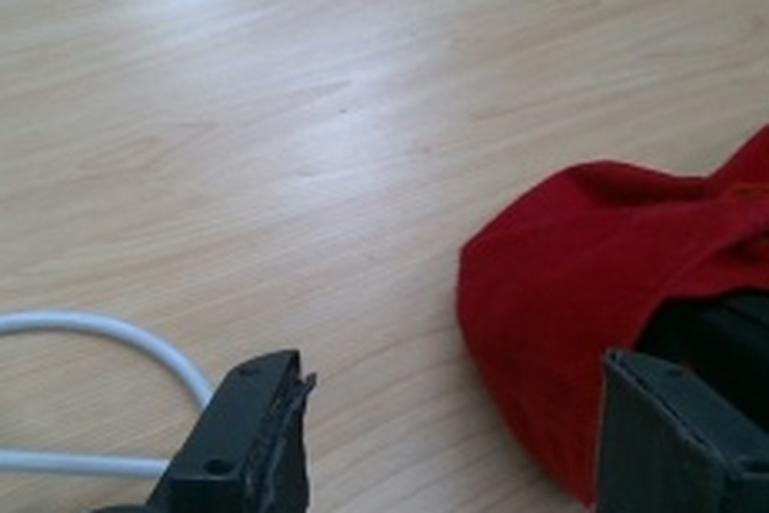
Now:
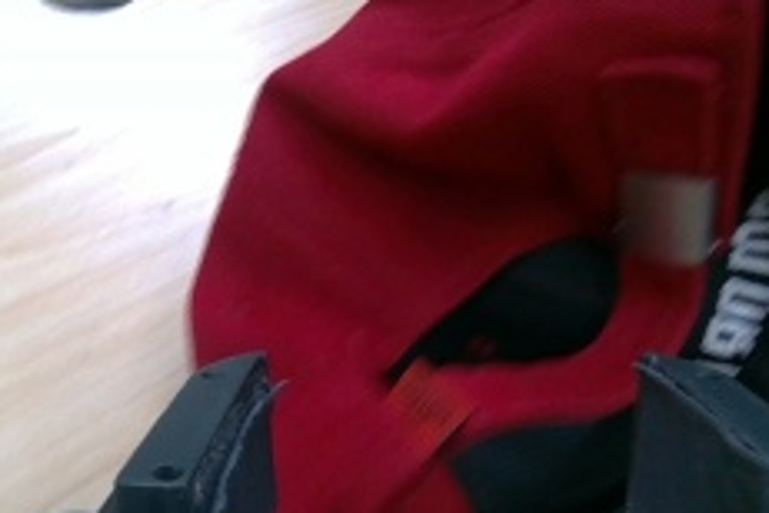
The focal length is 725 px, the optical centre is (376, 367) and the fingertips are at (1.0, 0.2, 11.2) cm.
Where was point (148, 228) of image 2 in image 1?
[415, 166]
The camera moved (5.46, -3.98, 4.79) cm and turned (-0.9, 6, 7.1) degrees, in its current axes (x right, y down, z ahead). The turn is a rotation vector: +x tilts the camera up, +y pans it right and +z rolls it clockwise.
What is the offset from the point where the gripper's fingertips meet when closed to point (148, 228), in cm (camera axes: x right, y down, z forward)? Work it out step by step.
Same point in image 1: (415, 166)
Lens distortion: small
With the camera's turn undone = (415, 166) rotated by (0.9, -6, -7.1) degrees = (313, 155)
Disparity in x = 313 - 148 = 165 px
Pixels from centre = 313 - 376 = -63 px
Depth = (focal length · move right - pixels from centre · move ahead) / disparity = (725 · 5.46 - (-63) · 4.79) / 165 = (3958.5 - (-301.77)) / 165 = 4260.27 / 165 = 25.8 cm
Right of the camera = (x - centre x) · depth / focal length = (148 - 376) · 25.8 / 725 = -8.1 cm
Down from the camera = (y - centre y) · depth / focal length = (228 - 367) · 25.8 / 725 = -4.9 cm
From the fingertips = (right, down, depth) - fingertips = (-8.1, -4.9, 25.8) - (1.0, 0.2, 11.2) = (-9.1, -5.1, 14.6) cm
Would closing now pinch that exact spot? no
